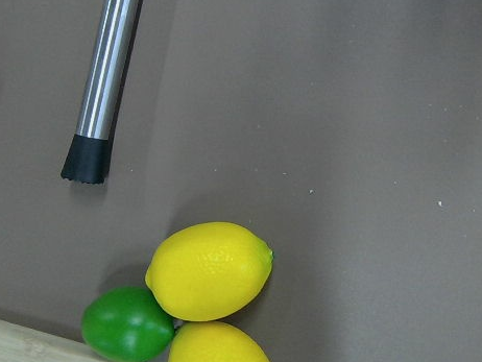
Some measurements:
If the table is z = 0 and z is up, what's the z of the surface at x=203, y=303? roughly 6 cm
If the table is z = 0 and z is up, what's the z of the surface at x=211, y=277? roughly 6 cm
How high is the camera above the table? roughly 37 cm
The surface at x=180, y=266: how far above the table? roughly 6 cm
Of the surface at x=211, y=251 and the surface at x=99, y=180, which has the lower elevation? the surface at x=99, y=180
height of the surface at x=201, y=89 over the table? roughly 0 cm
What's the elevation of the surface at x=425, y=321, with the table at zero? roughly 0 cm
